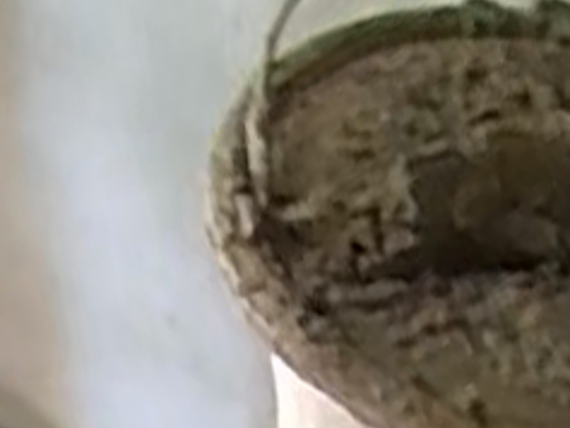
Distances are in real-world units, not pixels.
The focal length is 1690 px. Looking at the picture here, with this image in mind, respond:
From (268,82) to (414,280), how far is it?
4.60 inches

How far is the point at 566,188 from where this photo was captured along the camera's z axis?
0.614 meters

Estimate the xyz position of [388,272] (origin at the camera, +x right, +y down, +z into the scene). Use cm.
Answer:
(3.7, 2.1, 60.9)

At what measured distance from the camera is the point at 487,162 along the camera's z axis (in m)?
0.607

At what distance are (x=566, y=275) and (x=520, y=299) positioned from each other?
0.022 metres

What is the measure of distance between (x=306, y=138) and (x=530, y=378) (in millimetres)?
147

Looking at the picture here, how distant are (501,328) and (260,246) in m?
0.090

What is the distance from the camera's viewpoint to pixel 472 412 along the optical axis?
21.87 inches

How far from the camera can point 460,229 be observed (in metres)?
0.608

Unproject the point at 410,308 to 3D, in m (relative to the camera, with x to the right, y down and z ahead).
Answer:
(0.045, 0.034, 0.603)

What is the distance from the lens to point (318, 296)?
0.594 metres

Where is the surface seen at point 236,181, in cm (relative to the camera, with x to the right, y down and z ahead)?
(-1.8, -1.2, 62.8)

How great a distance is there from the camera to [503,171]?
60.9 cm

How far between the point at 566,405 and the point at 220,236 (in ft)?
0.448

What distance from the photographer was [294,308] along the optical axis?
1.931 feet

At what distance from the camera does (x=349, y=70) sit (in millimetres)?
706

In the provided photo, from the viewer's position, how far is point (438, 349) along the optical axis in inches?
23.42

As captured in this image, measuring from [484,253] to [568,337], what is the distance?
4.4 centimetres

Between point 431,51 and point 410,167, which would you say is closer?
point 410,167

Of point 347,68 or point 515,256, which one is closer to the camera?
point 515,256

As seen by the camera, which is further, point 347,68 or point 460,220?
point 347,68
